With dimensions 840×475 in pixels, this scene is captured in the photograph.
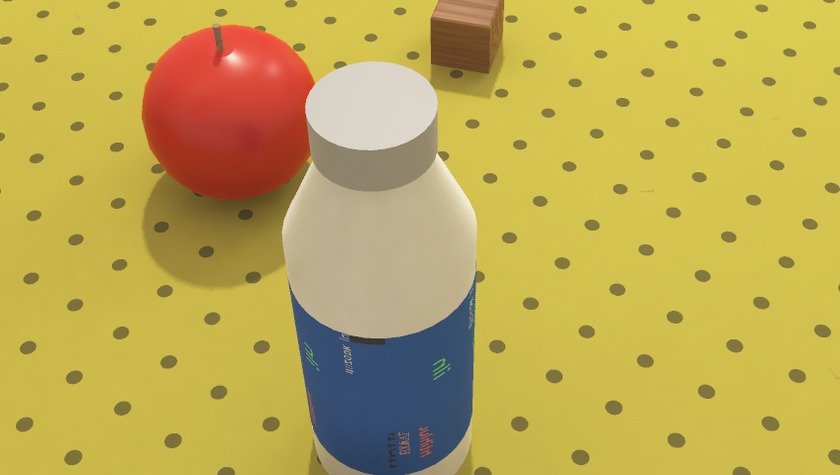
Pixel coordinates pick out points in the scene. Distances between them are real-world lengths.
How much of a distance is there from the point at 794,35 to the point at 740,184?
9.6cm

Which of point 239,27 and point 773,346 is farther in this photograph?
point 239,27

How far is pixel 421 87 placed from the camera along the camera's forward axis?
0.874 feet

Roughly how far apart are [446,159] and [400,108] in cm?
18.4

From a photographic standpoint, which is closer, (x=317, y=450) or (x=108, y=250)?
(x=317, y=450)

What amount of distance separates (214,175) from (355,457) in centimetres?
12.0

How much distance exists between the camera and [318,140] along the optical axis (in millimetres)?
258

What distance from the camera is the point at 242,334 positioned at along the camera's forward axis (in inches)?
15.40

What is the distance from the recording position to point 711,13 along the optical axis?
0.502m

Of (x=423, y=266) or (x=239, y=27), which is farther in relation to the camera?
(x=239, y=27)

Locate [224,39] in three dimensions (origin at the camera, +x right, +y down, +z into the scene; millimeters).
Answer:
(-68, -69, 403)

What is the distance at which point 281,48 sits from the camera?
1.340 ft

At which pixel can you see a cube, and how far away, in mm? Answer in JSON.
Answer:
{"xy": [467, 34], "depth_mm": 465}

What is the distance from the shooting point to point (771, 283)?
1.318 ft

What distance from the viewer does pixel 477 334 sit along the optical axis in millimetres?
389

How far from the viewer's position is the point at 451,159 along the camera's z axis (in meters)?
0.445

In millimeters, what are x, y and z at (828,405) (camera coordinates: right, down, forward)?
(130, 53, 368)

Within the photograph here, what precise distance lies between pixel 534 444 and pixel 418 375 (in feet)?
0.243
